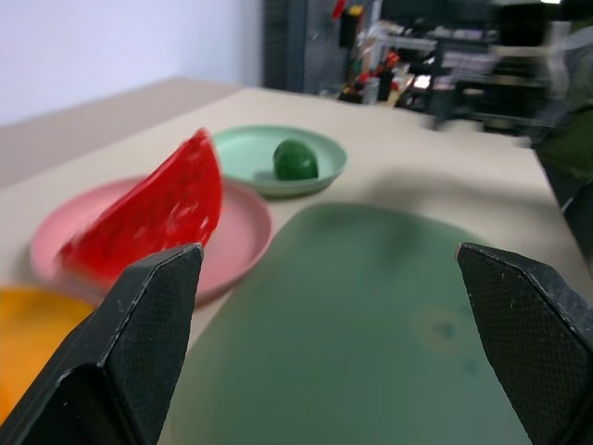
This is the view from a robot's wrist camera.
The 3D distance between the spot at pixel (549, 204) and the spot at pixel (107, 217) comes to 0.476m.
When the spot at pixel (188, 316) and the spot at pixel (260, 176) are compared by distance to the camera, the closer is the spot at pixel (188, 316).
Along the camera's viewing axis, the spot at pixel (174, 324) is 0.080m out.
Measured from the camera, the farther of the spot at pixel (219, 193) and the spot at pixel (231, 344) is the spot at pixel (219, 193).
